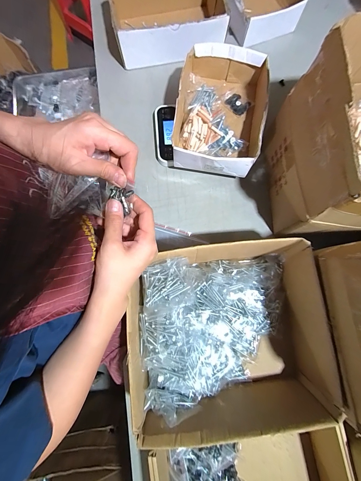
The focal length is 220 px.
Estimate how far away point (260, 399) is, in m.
0.332
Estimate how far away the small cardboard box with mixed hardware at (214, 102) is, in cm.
46.6
